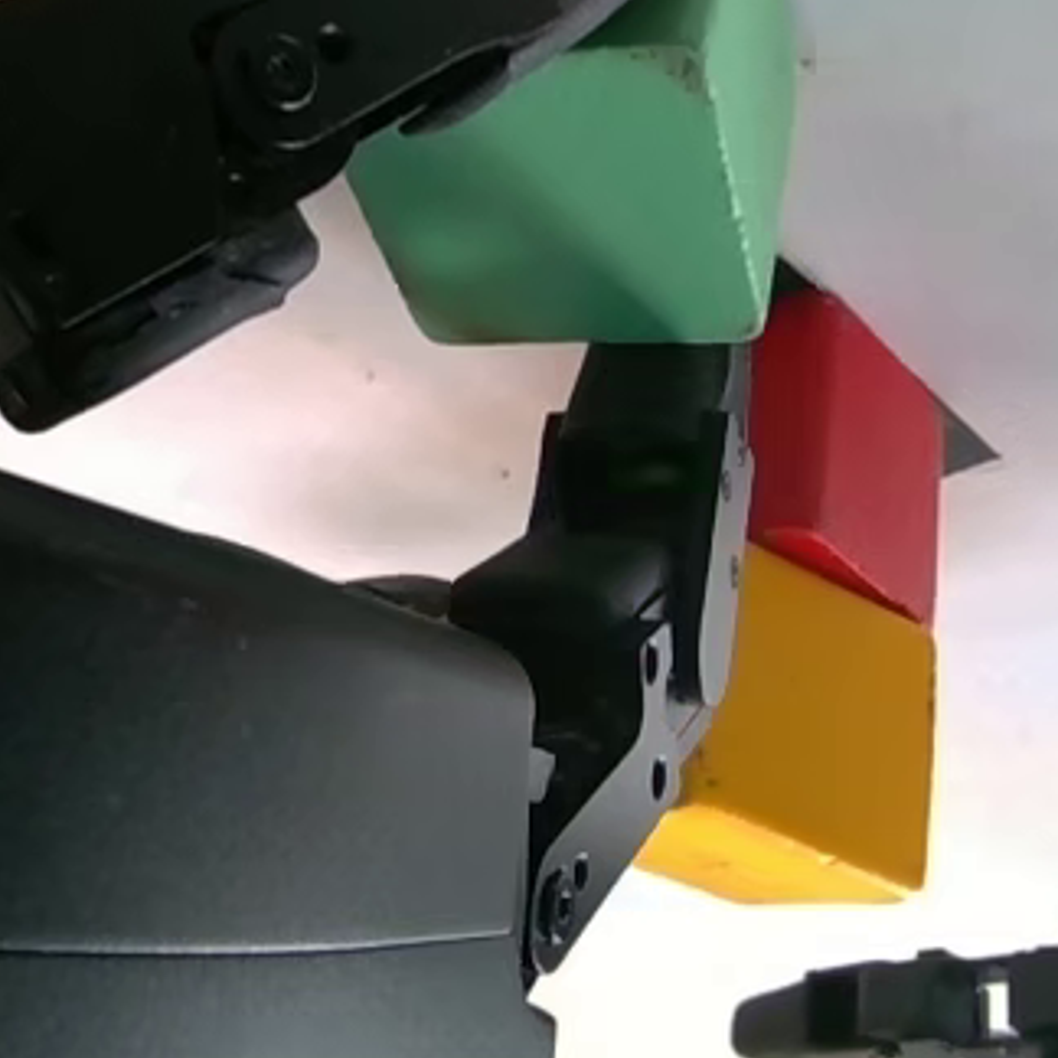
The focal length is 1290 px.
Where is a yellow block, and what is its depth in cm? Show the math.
Position in the image: (808, 775)
Endpoints: (769, 900), (876, 606)
Span in the image = sqrt((876 - 769)^2 + (900 - 606)^2) = 313 px
Physical span ≈ 5.3 cm
Distance from the camera = focal length * physical span / span in the image = 1290 * 5.3 / 313 = 21.8 cm
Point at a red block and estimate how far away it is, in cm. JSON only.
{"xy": [844, 426], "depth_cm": 22.2}
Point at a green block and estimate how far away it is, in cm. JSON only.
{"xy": [599, 207], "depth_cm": 14.5}
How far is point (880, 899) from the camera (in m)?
0.210
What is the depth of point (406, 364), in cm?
28.9
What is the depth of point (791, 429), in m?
0.220
